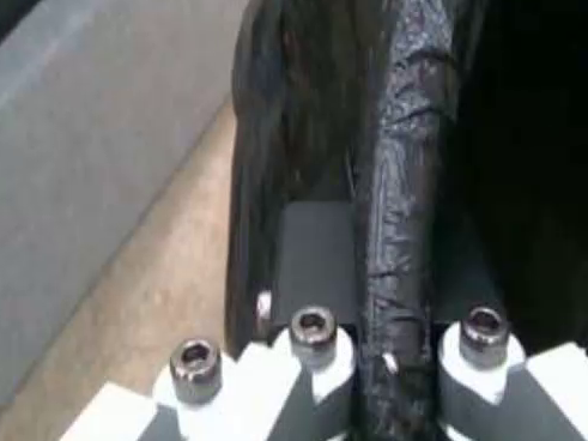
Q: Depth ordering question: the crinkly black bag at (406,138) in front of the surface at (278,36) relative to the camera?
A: yes
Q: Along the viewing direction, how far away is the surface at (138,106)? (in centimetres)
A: roughly 49.3 cm
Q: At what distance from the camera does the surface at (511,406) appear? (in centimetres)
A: roughly 8.4 cm
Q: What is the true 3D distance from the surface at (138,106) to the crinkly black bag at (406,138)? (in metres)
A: roughly 0.429 m
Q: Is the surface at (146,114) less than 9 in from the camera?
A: no
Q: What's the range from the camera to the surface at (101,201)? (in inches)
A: roughly 18.9 in
